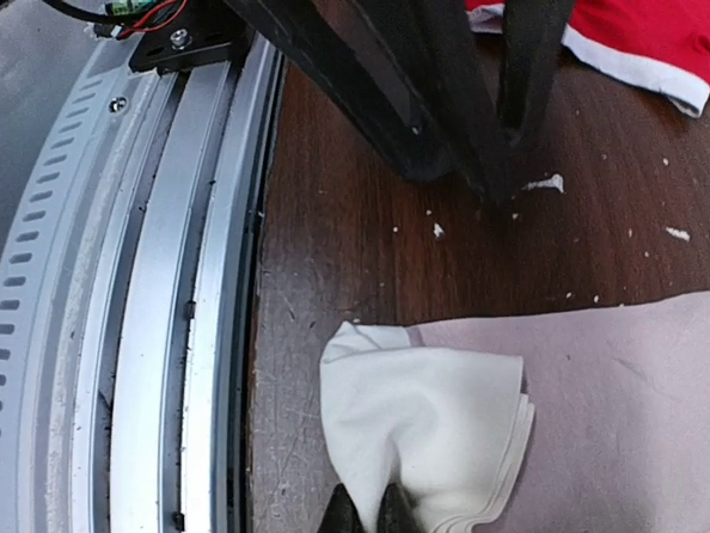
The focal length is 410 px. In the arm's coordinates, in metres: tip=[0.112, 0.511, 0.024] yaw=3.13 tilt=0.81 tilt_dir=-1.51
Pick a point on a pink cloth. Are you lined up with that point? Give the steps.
Pink cloth: pixel (628, 489)
Spot straight below the gripper: (370, 502)
Gap right in the picture ≈ 0.078 m
Gap up in the picture ≈ -0.008 m, after correcting for the viewing angle (in raw pixels, the point is above the landing spot)
Picture right, in the arm's axes = (cos(yaw), sin(yaw)) = (cos(3.13), sin(3.13)) = (-1.000, 0.012)
Picture up, in the arm's axes = (-sin(yaw), cos(yaw)) = (-0.012, -1.000)
Move = gap right × picture right + gap up × picture up = 0.078 × (-1.000, 0.012) + (-0.008) × (-0.012, -1.000) = (-0.078, 0.009) m
Goal = tip + move = (0.112, 0.511) + (-0.078, 0.009) = (0.034, 0.520) m
Length of the move = √((-0.078)² + 0.009²) = 0.079 m
Lined up (within 0.02 m)? 0.079 ≥ 0.02, so no
